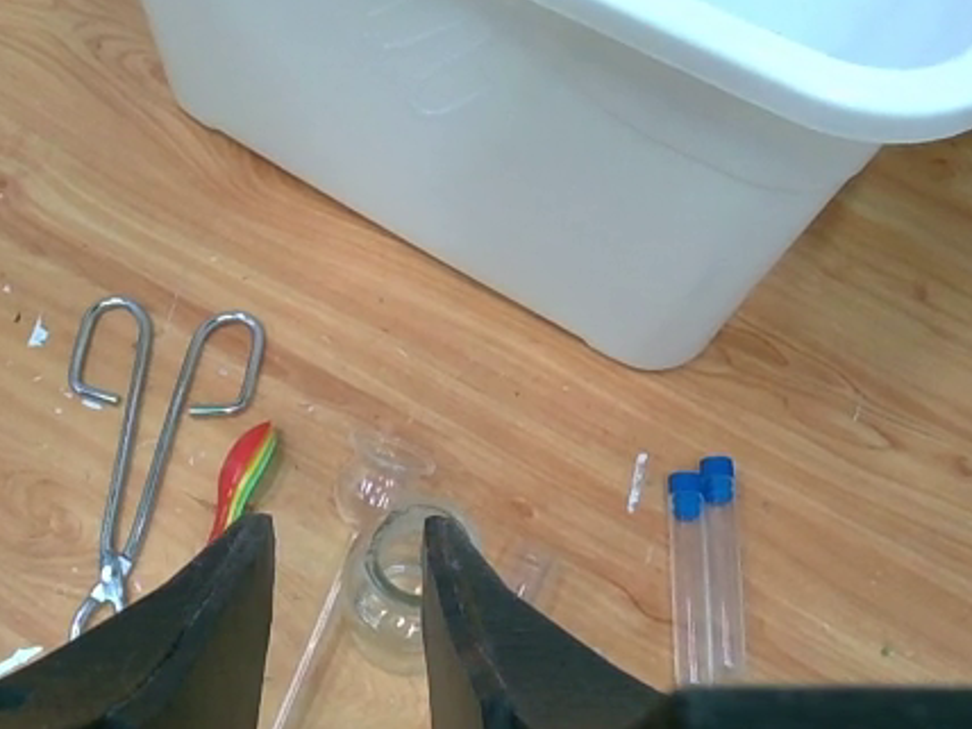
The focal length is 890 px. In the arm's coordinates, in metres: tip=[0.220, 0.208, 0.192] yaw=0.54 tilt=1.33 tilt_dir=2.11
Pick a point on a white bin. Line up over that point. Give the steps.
White bin: pixel (600, 94)
Spot straight below the gripper: (351, 706)
Gap right in the image ≈ 0.069 m
Gap up in the image ≈ 0.145 m
Image right, in the arm's axes = (cos(yaw), sin(yaw)) = (cos(0.54), sin(0.54)) = (0.858, 0.514)
Image up, in the arm's axes = (-sin(yaw), cos(yaw)) = (-0.514, 0.858)
Move = gap right × image right + gap up × image up = 0.069 × (0.858, 0.514) + 0.145 × (-0.514, 0.858) = (-0.015, 0.160) m
Goal = tip + move = (0.220, 0.208) + (-0.015, 0.160) = (0.205, 0.368) m
Distance to move = √((-0.015)² + 0.160²) = 0.161 m
Lined up already (within 0.02 m)? 0.161 ≥ 0.02, so no
